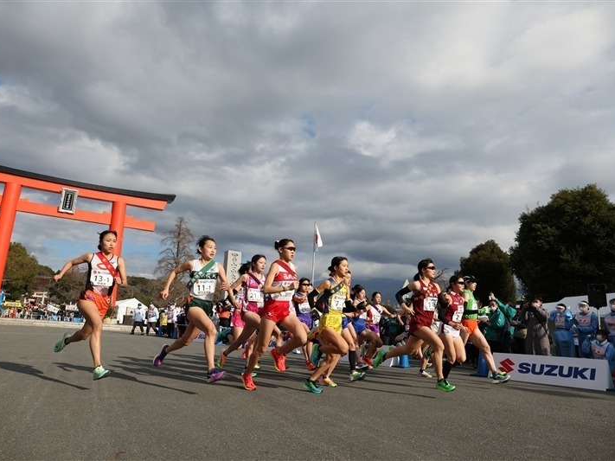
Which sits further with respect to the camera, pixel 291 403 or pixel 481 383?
pixel 481 383

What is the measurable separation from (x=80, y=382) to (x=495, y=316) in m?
10.9

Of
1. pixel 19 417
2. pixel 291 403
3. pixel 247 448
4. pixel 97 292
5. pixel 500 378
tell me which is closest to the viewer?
pixel 247 448

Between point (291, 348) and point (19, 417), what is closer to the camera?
point (19, 417)

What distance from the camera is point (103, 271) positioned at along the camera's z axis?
6721 millimetres

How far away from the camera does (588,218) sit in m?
33.0

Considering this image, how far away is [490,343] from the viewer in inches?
527

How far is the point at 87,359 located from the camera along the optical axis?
9.55 meters

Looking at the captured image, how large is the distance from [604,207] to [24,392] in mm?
37968

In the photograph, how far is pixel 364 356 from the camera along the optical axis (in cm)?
1057

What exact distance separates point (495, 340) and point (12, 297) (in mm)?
72742

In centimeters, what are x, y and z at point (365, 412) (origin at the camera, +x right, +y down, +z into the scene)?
(67, 212, 517)

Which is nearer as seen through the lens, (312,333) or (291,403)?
(291,403)

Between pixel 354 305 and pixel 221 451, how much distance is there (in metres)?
6.37

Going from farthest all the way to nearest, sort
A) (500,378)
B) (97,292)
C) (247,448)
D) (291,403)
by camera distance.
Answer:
(500,378) → (97,292) → (291,403) → (247,448)

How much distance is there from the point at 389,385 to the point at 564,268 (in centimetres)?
3053

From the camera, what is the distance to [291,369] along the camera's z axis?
10.2 metres

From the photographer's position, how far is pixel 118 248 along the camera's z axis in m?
37.7

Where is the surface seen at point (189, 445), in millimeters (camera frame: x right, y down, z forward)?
(-934, 1710, 3518)

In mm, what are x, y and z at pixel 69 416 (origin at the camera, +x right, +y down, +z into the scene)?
(-2343, 1833, 4363)

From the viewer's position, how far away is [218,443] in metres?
3.61

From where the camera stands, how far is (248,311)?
26.2 ft

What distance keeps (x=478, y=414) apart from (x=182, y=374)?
199 inches
